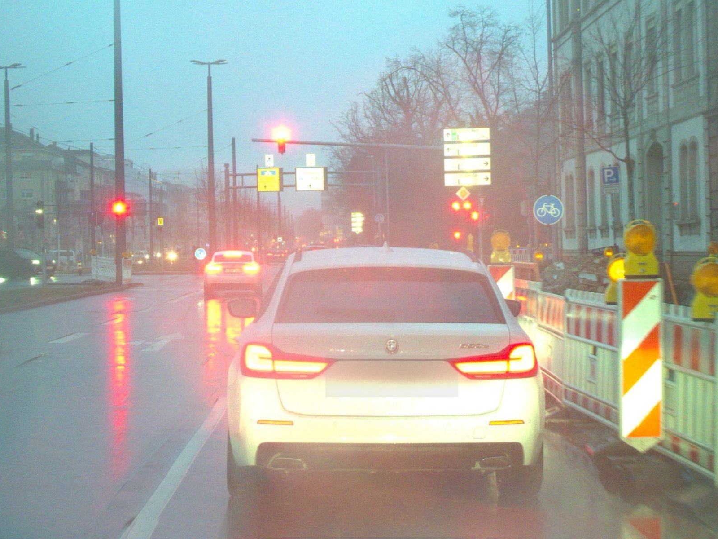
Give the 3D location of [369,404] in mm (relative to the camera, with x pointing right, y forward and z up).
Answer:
(56, 7752, -677)

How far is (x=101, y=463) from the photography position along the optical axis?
7.87 meters

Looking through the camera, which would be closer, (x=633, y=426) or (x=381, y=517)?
(x=381, y=517)

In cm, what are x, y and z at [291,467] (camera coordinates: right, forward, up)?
(-34, 774, -99)

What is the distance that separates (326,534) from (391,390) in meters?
0.78

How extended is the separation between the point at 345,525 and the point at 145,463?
1059mm

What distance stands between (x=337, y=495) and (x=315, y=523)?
177 mm

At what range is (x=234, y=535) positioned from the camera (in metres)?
7.83

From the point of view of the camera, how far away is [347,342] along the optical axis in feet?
25.6

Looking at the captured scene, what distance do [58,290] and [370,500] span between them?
42.4 m

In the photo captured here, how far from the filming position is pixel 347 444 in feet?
25.3

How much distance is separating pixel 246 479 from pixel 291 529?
0.33 m

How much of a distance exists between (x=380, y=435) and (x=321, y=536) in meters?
0.58

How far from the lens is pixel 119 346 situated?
7671 mm

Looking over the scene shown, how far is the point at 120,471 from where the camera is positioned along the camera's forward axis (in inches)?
298

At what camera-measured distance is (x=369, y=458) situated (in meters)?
7.72

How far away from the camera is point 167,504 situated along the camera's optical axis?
764 cm

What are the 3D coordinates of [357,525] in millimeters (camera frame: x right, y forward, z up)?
(-9, 7714, -1274)

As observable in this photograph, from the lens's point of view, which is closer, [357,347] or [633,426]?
[357,347]

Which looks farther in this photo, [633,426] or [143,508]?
[633,426]

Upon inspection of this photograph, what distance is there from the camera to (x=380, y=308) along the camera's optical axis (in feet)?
25.6
